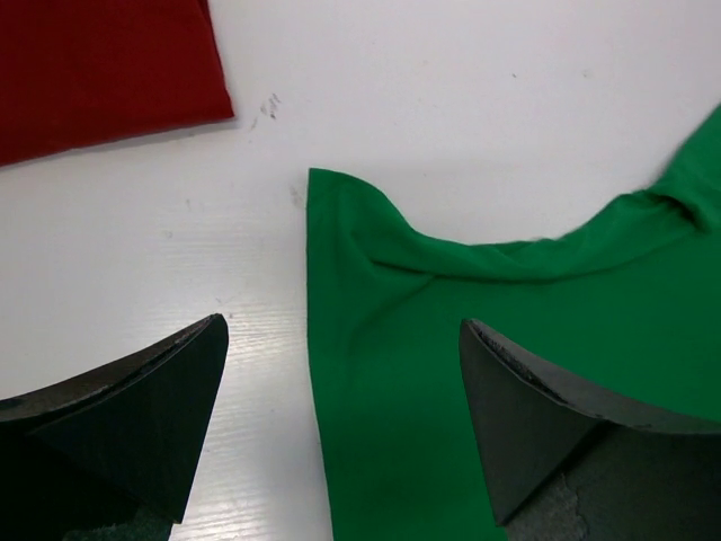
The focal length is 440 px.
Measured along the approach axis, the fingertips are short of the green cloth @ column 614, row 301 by 15 centimeters.
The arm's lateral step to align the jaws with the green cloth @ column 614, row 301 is 23 centimeters right.
